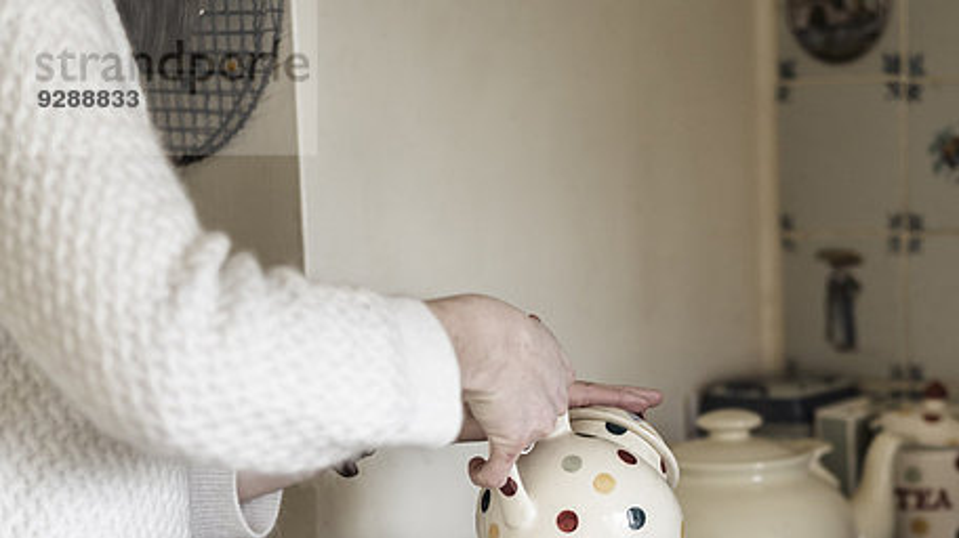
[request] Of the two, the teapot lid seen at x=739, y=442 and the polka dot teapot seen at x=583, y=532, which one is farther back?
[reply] teapot lid
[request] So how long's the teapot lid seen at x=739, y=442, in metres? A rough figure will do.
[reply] 0.1
